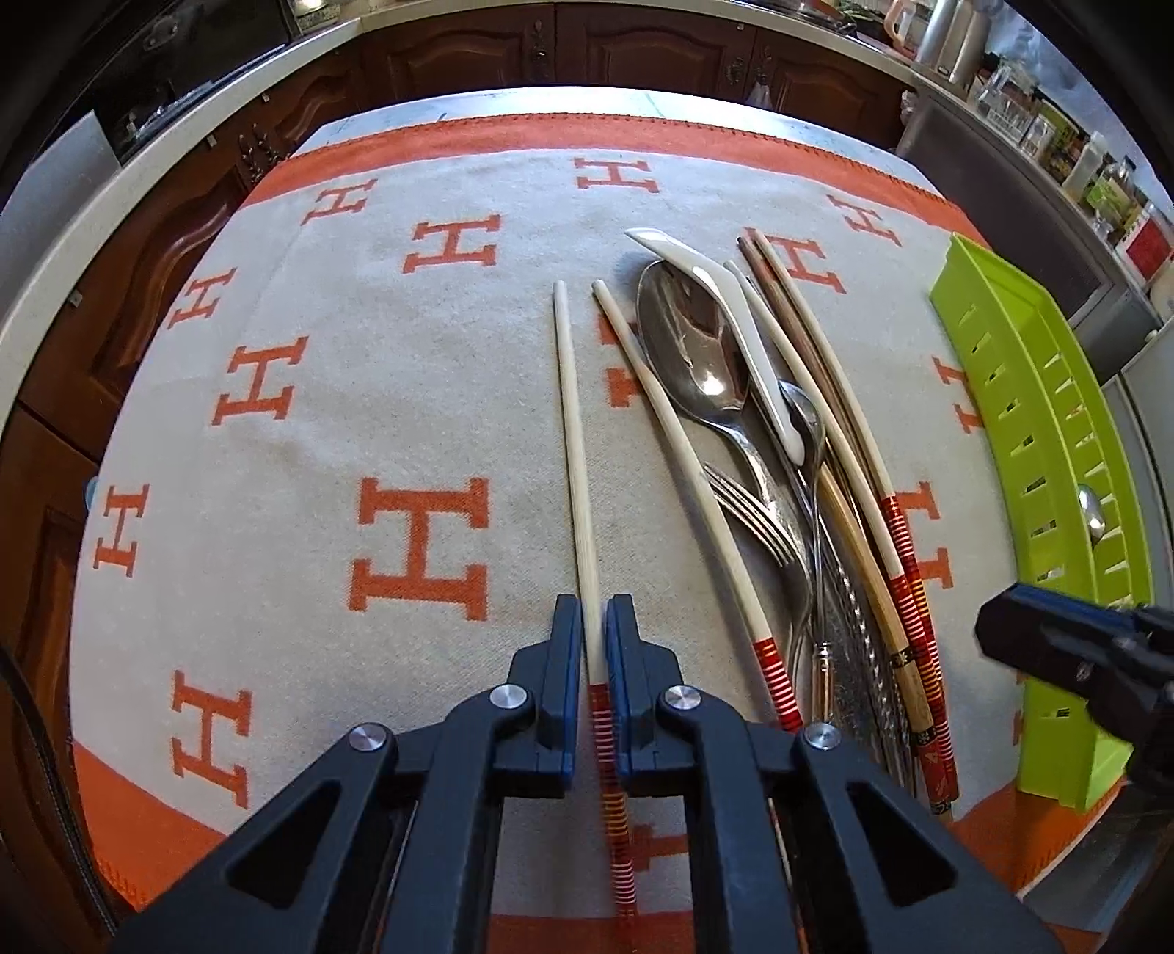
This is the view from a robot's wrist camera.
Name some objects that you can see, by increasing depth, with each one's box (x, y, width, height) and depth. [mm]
1. metal fork: [704, 463, 110, 178], 132 mm
2. small metal spoon: [779, 380, 55, 341], 139 mm
3. metal fork: [704, 464, 210, 327], 140 mm
4. large metal spoon: [636, 261, 176, 384], 146 mm
5. white plastic utensil: [626, 228, 179, 239], 148 mm

